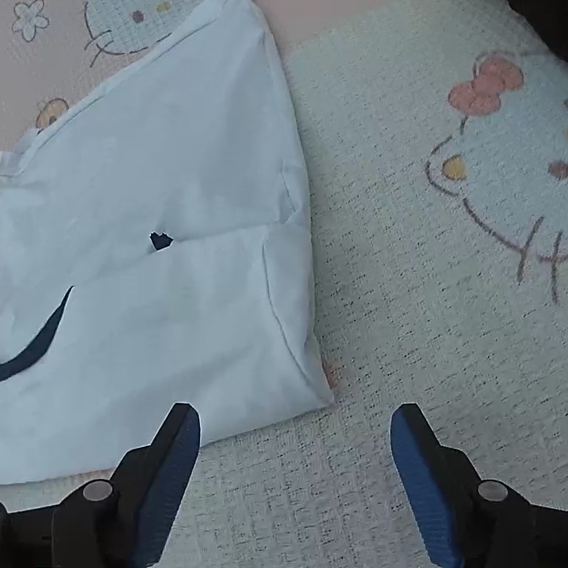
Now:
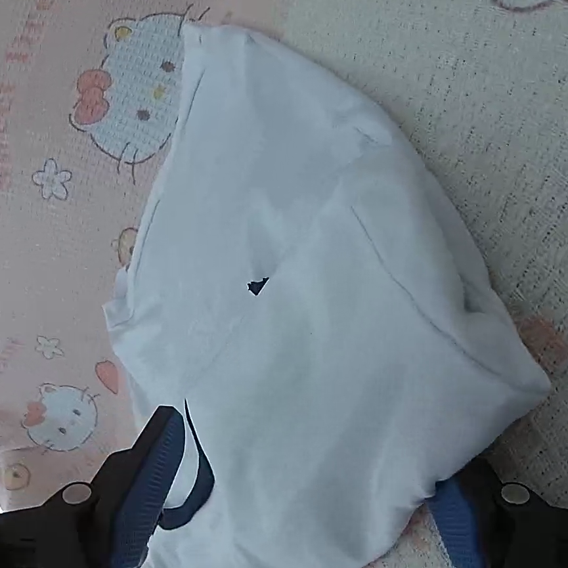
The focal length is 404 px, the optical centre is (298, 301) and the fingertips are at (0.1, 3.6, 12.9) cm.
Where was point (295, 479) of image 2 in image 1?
[126, 385]
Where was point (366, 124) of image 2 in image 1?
[292, 183]
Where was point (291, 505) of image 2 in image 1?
[112, 401]
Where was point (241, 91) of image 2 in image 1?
[229, 75]
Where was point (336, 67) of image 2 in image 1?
[301, 118]
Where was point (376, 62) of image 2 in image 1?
[329, 139]
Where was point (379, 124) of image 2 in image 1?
[300, 190]
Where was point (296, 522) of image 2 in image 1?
[111, 415]
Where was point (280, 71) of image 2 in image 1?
[265, 88]
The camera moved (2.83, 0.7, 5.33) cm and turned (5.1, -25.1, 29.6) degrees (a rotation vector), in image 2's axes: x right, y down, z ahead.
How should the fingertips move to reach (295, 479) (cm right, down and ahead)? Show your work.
In image 1: (126, 385)
Lens distortion: too large to triangulate
Estimated depth ≈ 11.4 cm
Right of the camera ≈ -0.1 cm
Down from the camera ≈ 5.4 cm
Offset = (right, down, depth) − fingertips = (-0.1, 5.4, 11.4) − (0.1, 3.6, 12.9) = (-0.2, 1.8, -1.5) cm
Would closing now pinch that exact spot? maybe
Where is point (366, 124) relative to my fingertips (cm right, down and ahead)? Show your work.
In image 1: (292, 183)
Lens distortion: too large to triangulate
Estimated depth ≈ 12.2 cm
Right of the camera ≈ 2.2 cm
Down from the camera ≈ -5.8 cm
Offset = (right, down, depth) − fingertips = (2.2, -5.8, 12.2) − (0.1, 3.6, 12.9) = (2.1, -9.4, -0.7) cm
Would closing now pinch that exact spot? no
